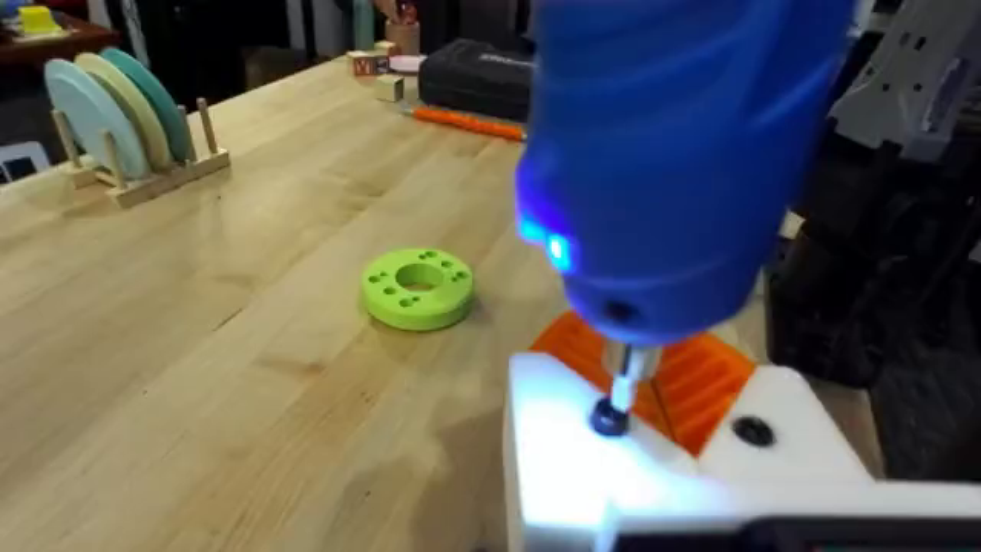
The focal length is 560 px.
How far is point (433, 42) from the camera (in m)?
1.64
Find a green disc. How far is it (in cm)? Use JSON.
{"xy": [417, 281], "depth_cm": 45.6}
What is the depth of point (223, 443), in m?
0.33
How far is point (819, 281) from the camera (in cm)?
42.9
